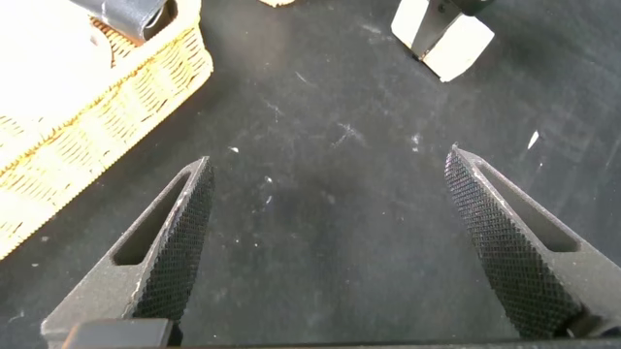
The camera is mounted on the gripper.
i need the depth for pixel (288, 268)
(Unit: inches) About 8.7in from the camera.
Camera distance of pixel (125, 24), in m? Roughly 0.212m.
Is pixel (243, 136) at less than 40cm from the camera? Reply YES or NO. YES.
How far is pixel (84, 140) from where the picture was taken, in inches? 8.1in or so.
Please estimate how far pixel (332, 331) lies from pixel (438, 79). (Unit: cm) approx 24.1cm
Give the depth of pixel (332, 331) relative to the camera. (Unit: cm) Close to 20.7cm.
